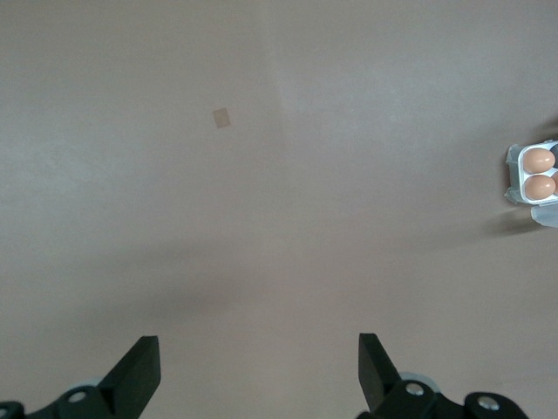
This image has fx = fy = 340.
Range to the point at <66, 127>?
It's about 552 mm away.
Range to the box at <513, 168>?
It's about 571 mm away.
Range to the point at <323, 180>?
It's about 577 mm away.
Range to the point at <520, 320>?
It's about 623 mm away.
